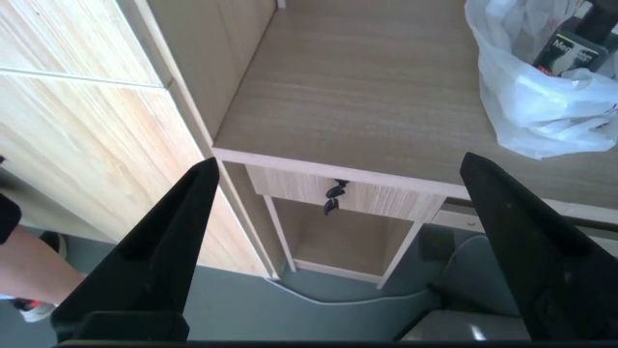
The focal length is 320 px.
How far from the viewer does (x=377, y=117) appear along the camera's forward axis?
0.425 m

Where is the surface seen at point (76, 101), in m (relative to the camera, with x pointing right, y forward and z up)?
(-0.266, 0.355, 0.090)

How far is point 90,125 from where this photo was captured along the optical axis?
0.392 m

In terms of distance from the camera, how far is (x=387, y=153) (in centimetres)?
39.4

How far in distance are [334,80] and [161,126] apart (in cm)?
24.6

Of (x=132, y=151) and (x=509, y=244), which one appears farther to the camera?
(x=132, y=151)

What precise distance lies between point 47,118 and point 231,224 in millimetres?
321

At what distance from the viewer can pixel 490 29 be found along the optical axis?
464 millimetres

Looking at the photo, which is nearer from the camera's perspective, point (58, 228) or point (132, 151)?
point (132, 151)

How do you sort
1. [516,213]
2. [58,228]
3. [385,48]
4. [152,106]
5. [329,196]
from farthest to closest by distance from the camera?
[58,228], [385,48], [329,196], [152,106], [516,213]

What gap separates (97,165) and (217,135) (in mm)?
228

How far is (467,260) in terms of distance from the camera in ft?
3.281

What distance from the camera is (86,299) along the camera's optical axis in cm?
7.1

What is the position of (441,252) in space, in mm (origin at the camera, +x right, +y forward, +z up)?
(422, 1016, -233)

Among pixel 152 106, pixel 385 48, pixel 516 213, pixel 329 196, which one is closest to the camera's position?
pixel 516 213

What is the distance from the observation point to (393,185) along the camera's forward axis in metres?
0.390

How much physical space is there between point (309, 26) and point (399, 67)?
6.87 inches

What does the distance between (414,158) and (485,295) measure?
780 mm

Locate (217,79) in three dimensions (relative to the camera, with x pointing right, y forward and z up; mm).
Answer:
(-117, 396, 126)

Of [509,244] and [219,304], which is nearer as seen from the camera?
[509,244]

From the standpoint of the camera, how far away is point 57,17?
26.1 cm

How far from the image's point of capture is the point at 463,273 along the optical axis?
0.981 meters

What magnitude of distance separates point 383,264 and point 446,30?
0.608 m
